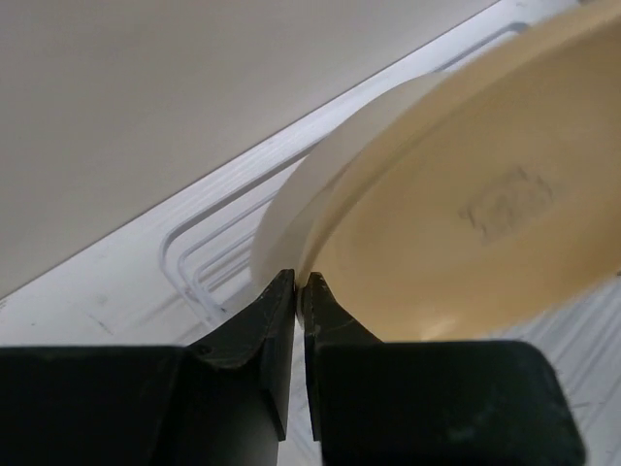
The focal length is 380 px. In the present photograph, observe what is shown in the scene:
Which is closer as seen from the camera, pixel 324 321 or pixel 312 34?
pixel 324 321

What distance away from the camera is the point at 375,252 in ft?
0.585

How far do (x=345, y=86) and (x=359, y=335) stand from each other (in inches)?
15.61

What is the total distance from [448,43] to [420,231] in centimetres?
43.5

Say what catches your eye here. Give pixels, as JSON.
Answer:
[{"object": "cream plate", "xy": [467, 224]}]

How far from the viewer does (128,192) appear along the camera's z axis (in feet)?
0.992

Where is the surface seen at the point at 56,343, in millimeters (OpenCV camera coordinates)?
(-196, 80, 287)

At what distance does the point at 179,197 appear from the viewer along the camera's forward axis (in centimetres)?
34.9

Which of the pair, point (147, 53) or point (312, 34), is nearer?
point (147, 53)

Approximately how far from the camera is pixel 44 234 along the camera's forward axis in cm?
27.1

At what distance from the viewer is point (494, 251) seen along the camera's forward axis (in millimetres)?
224

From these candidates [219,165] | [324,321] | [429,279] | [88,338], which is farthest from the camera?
[219,165]

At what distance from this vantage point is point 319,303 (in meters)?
0.106

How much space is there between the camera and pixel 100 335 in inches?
11.62

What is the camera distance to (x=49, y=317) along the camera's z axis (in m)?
0.292

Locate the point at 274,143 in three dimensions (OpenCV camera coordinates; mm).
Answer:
(-40, -98, 391)

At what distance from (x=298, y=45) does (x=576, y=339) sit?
38.6 centimetres

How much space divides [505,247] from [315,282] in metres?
0.148
